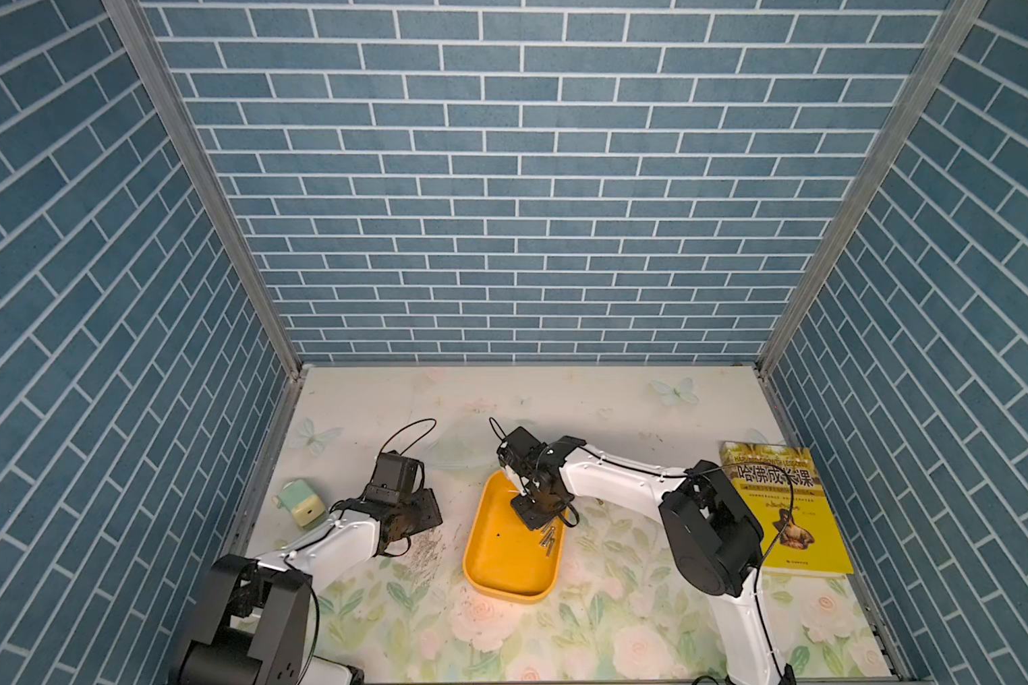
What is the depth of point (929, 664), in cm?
80.0
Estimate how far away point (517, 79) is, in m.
0.787
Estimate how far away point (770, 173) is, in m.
0.909
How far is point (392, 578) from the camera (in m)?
0.895
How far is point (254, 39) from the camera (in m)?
0.750
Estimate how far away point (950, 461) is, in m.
0.755
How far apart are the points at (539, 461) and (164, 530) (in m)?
0.625
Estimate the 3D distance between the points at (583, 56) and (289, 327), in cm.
84.2
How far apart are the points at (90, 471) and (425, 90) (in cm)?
74.4
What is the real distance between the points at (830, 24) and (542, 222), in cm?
52.2
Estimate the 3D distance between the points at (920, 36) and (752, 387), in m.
0.690
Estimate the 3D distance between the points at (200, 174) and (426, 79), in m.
0.437
